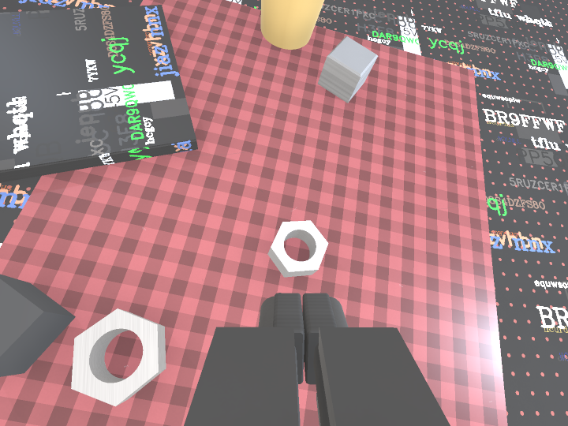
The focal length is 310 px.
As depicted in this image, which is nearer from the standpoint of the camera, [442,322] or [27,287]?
[27,287]

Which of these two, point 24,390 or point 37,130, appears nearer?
point 24,390

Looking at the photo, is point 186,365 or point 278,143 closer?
point 186,365

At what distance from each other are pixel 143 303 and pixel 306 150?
154mm

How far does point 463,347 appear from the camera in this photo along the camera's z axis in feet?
0.668

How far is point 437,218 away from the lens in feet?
0.781

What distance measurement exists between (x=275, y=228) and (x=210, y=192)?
0.052 meters

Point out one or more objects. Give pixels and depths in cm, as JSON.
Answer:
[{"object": "book", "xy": [88, 90], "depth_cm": 21.8}, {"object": "cube", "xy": [27, 324], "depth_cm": 14.1}, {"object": "nut", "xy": [308, 237], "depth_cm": 20.3}]

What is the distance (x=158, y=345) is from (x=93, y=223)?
0.090m

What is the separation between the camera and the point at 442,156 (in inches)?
10.32

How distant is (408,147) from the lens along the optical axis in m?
0.260

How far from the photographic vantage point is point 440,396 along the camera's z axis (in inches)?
7.47

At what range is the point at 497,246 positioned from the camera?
23.8cm

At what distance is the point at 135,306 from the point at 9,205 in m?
0.102

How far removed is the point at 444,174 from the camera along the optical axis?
25.5 centimetres

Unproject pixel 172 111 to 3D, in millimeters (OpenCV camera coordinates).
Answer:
(-80, -72, 222)

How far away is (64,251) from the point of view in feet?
0.611

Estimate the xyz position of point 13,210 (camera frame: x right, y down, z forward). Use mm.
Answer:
(-165, -2, 191)
